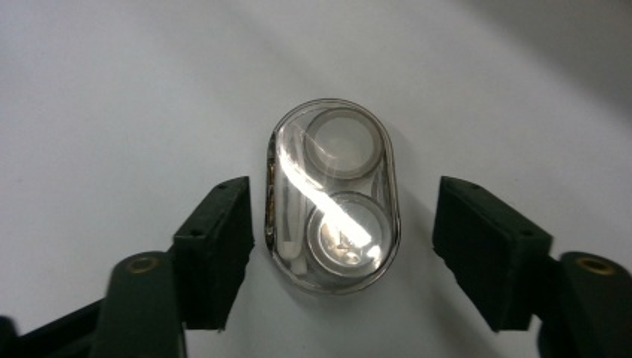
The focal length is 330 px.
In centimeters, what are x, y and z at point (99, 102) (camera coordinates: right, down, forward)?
(-8.7, -3.1, 12.9)

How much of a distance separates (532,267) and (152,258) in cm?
7.4

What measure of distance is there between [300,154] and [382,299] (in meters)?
0.053

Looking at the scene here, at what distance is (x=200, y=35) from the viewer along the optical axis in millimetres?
140

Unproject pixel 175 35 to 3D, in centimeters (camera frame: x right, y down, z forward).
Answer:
(-6.1, -6.3, 14.0)

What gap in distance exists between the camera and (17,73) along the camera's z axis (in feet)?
0.441

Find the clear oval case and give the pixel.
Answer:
(333, 196)

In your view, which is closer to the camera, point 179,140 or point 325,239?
point 325,239

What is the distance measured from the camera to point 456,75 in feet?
0.430

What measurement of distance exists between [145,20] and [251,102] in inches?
2.62

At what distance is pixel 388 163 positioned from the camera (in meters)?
0.104

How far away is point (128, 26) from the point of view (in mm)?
143

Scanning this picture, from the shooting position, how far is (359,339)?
99 mm

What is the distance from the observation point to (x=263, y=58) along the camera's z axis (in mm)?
135

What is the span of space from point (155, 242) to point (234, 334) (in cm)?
4.1

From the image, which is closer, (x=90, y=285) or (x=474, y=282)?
(x=474, y=282)

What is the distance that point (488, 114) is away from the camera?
4.91 inches

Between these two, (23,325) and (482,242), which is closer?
(482,242)
